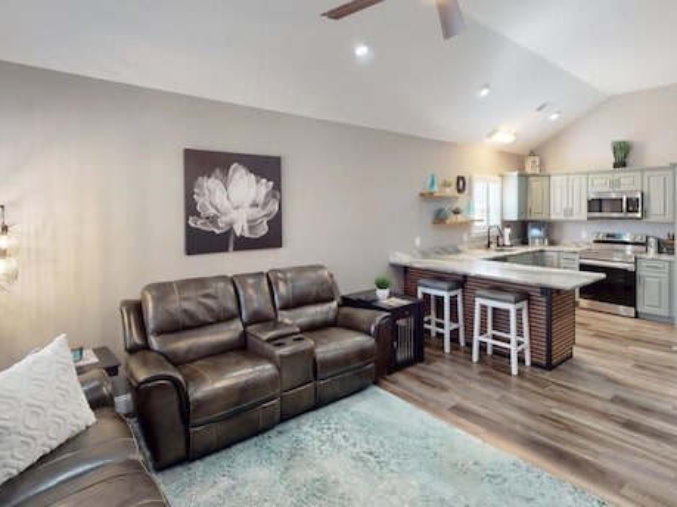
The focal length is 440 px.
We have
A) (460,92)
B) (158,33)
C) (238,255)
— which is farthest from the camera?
(460,92)

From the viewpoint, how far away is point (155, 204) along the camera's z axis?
3616 mm

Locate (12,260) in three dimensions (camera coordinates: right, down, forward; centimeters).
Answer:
(-206, 4, 284)

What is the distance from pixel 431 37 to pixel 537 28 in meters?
1.12

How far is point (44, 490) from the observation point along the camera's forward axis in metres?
1.79

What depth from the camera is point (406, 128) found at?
5.35m

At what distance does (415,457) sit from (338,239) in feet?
8.57

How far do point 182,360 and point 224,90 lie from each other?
2.26m

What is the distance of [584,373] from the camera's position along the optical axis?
4.02 m

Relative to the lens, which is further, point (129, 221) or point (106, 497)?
point (129, 221)

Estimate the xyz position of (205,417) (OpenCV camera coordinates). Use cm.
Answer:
(-82, 102, 275)

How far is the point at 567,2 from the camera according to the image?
12.0 feet

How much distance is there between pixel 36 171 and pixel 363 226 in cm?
312

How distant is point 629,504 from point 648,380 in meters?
1.99

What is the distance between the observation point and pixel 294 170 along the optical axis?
4437 millimetres

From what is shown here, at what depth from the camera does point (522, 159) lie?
7.50 m

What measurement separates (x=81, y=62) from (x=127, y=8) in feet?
1.92

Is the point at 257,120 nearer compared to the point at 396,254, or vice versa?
the point at 257,120

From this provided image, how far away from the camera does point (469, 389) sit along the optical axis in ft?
12.2

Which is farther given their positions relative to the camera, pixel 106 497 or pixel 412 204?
pixel 412 204

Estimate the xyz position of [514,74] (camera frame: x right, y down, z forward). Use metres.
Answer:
(2.01, -2.05, 4.95)

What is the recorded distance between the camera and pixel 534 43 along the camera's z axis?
14.7ft

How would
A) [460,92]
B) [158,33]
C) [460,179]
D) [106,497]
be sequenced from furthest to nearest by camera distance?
1. [460,179]
2. [460,92]
3. [158,33]
4. [106,497]
